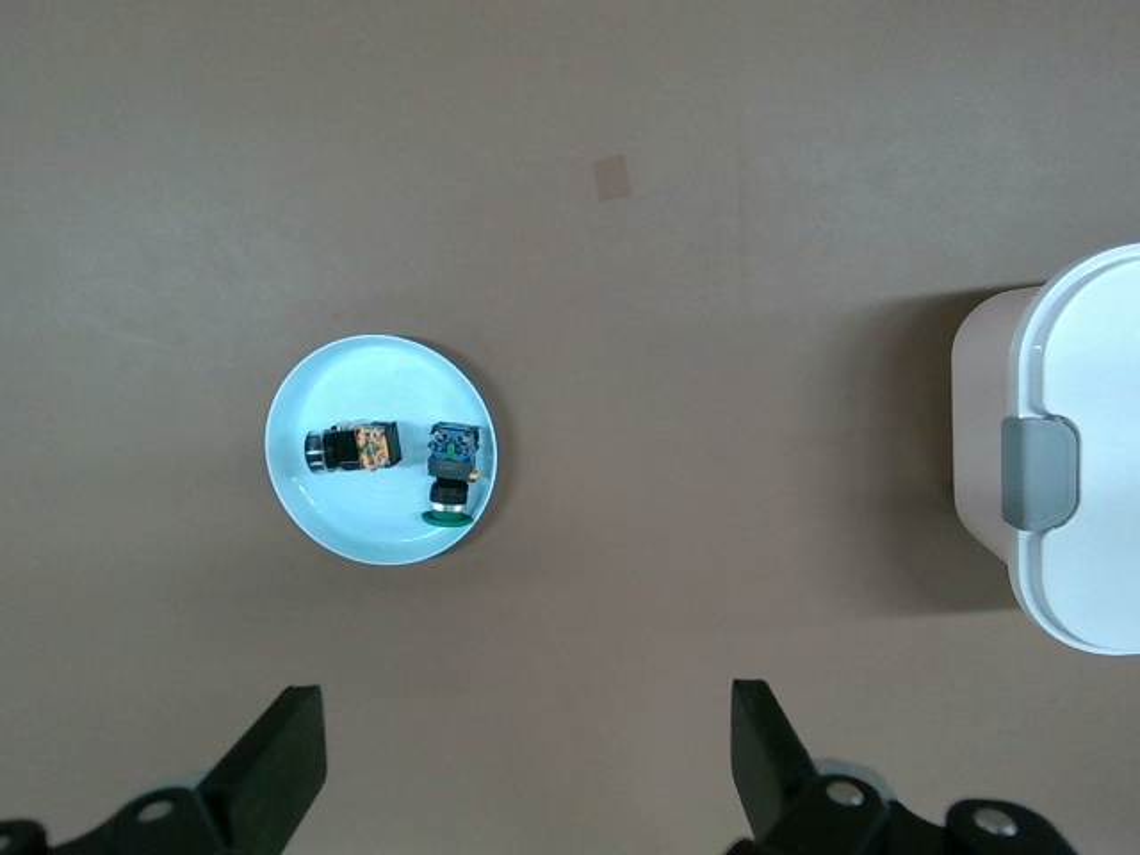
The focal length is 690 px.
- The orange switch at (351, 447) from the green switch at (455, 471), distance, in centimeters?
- It's about 8.1 centimeters.
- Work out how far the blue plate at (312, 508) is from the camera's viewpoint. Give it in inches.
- Close to 22.1 inches.
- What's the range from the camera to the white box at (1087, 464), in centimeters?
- I'd estimate 38.0 centimeters.
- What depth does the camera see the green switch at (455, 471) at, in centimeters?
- It's roughly 52.9 centimeters from the lens.
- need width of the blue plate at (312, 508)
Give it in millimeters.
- It measures about 185 millimeters.
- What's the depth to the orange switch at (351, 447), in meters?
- The orange switch at (351, 447) sits about 0.528 meters away.
